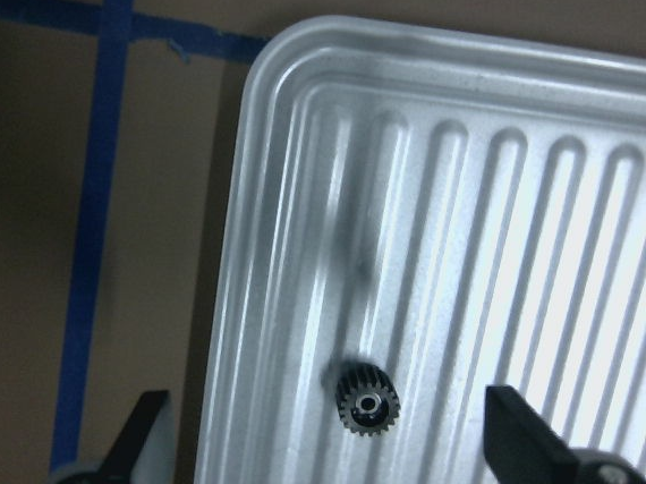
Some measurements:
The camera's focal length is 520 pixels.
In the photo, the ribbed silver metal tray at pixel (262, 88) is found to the left of the gripper.
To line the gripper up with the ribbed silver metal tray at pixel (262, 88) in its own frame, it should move 0.020 m left and 0.097 m up.
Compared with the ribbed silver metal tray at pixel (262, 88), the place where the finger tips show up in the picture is lower.
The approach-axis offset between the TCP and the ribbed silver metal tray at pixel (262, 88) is 0.015 m.
